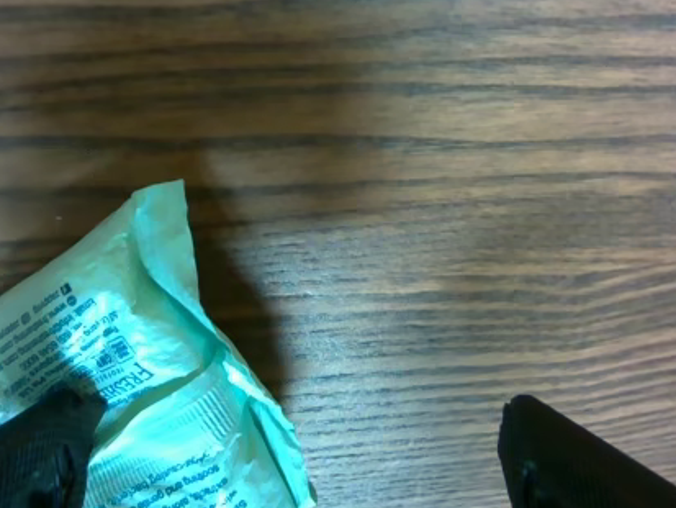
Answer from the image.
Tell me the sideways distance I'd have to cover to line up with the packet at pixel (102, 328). Left: 3.3 centimeters
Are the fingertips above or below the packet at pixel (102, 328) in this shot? Below
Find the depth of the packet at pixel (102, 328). 8.8 centimeters
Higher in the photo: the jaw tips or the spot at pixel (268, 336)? The spot at pixel (268, 336)
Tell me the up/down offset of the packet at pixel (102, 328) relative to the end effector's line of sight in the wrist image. Up: 1.9 centimeters
